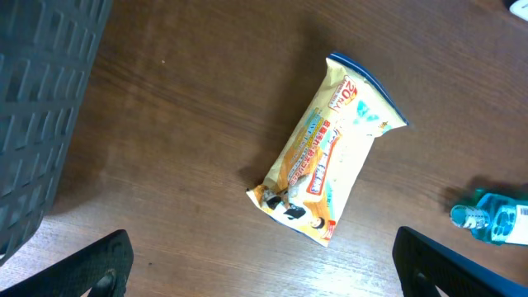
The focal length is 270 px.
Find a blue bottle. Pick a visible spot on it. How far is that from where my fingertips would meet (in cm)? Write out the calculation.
Where the fingertips would meet: at (262, 243), depth: about 9.5 cm
Blue bottle: at (496, 219), depth: about 36.7 cm
Forward = object depth - fingertip depth = 36.7 - 9.5 = 27.2 cm
Right of the fingertips: about 32.1 cm
Down from the fingertips: about 6.5 cm
Total distance = sqrt(forward^2 + right^2 + down^2) = sqrt(27.2^2 + 32.1^2 + 6.5^2) = 42.6 cm
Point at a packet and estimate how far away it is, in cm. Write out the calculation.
Pixel: (303, 190)
Edge pixels: (285, 225), (375, 78)
Span in the image = sqrt((375 - 285)^2 + (225 - 78)^2) = 172 px
Physical span: about 19.7 cm
Depth = focal length * physical span / span in the image = 270 * 19.7 / 172 = 30.9 cm
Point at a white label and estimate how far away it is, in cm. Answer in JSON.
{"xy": [516, 238], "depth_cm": 37.2}
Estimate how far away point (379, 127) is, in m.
0.314
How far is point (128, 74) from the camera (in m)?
0.300
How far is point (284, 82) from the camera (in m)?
0.330
